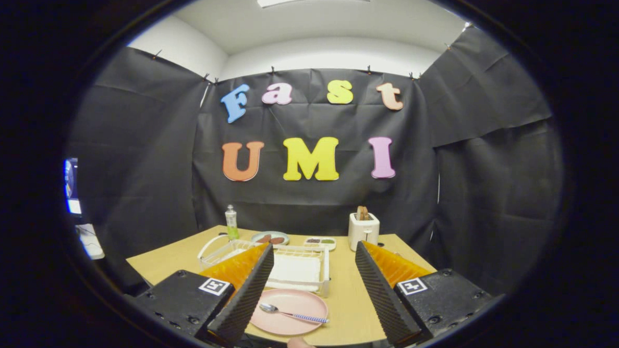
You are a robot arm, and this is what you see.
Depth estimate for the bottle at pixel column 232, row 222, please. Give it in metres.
0.765
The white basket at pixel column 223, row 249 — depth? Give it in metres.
0.512
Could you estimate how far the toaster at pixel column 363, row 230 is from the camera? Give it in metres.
0.663
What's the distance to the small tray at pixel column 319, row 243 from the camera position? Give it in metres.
0.771
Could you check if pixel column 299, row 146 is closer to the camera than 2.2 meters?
yes
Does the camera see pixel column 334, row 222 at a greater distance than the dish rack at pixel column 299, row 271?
yes
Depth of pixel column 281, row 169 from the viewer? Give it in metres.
1.075
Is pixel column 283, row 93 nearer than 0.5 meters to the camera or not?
no
